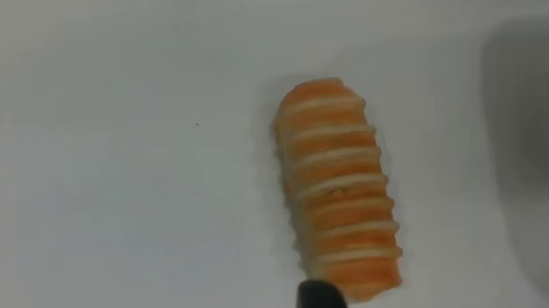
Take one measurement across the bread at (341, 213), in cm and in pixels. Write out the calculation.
True span ≈ 14.6 cm
Opposite edges: (309, 82), (364, 301)
Span in the image = √((364 - 309)² + (301 - 82)²) = 226 px
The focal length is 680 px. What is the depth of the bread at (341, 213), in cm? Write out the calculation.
Distance from the camera = focal length × true span / span in the image = 680 × 14.6 / 226 = 43.9 cm
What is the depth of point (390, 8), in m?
0.507
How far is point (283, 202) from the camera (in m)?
0.466
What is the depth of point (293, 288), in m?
0.449
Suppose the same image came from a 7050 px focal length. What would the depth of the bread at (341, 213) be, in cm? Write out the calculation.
Distance from the camera = focal length × true span / span in the image = 7050 × 14.6 / 226 = 455.4 cm
